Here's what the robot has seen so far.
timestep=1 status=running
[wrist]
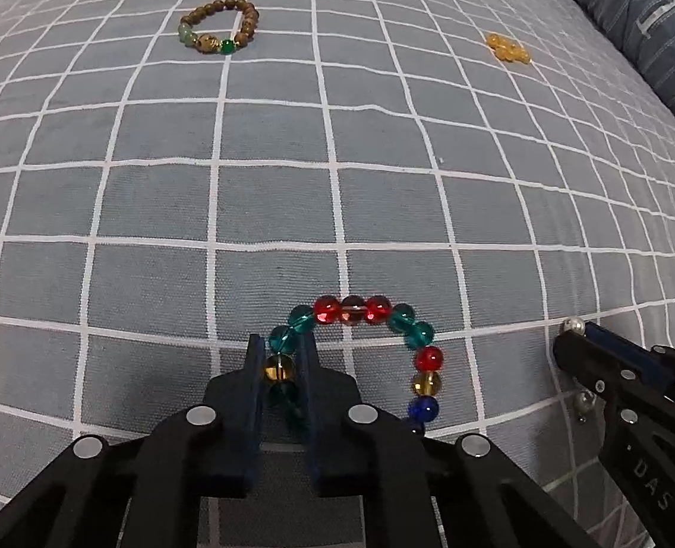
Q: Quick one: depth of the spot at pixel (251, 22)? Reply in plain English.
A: Estimated at 178 mm.
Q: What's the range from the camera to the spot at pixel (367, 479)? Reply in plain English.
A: 67 mm from the camera.
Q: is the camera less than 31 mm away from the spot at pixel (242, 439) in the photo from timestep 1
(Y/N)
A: N
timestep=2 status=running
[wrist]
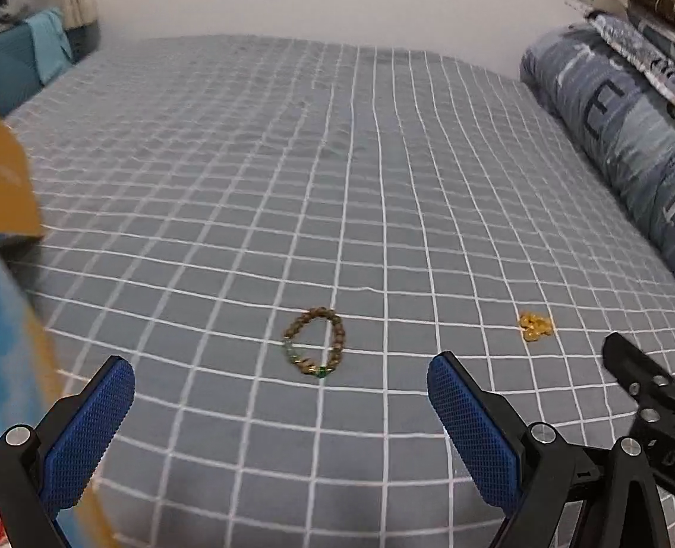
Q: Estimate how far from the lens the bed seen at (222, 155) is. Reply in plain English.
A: I'd say 520 mm.
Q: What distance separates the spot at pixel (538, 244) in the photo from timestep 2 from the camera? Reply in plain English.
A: That's 464 mm.
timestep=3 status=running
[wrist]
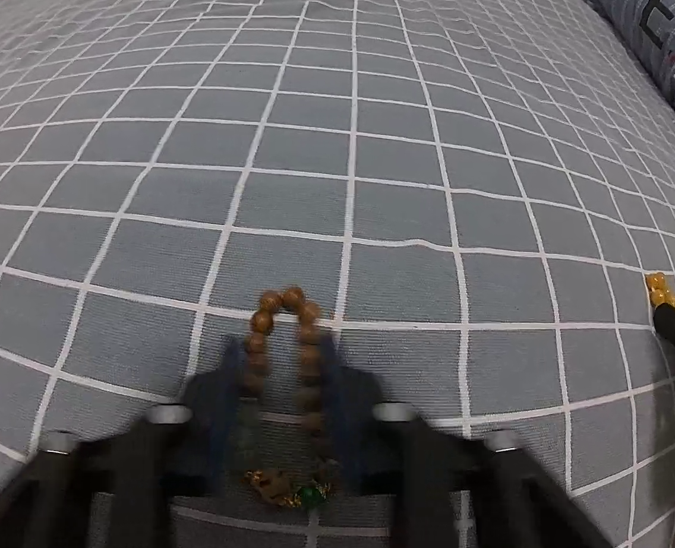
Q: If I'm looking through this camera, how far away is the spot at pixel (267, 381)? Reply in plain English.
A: Somewhere near 114 mm.
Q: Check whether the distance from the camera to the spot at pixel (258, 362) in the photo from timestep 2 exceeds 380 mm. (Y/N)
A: N
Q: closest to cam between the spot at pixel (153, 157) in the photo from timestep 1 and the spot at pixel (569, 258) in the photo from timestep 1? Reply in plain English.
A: the spot at pixel (153, 157) in the photo from timestep 1
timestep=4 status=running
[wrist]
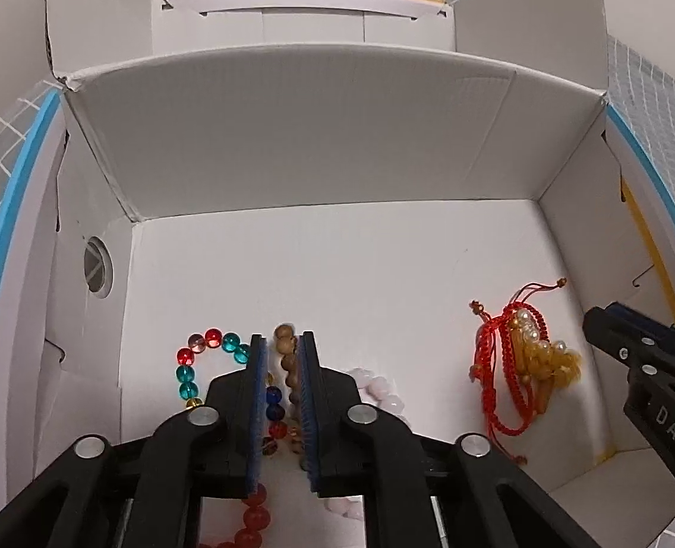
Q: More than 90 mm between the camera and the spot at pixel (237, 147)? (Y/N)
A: Y
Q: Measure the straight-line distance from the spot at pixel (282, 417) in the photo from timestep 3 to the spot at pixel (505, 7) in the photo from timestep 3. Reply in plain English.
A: Just about 622 mm.
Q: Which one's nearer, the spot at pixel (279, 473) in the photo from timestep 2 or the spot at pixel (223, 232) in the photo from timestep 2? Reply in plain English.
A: The nearer one is the spot at pixel (279, 473) in the photo from timestep 2.
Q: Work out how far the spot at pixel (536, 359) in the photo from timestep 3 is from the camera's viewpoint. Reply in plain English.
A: Depth: 132 mm.
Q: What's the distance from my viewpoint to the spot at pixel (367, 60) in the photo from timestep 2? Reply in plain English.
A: Close to 878 mm.
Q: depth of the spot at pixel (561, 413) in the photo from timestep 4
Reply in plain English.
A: About 201 mm from the camera.
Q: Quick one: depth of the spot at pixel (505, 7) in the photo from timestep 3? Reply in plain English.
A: That's 414 mm.
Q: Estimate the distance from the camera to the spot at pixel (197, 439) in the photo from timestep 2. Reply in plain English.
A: I'd estimate 223 mm.
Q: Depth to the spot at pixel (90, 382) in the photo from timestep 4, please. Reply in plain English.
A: The depth is 139 mm.
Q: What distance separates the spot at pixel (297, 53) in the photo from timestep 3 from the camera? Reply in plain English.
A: Maybe 235 mm.
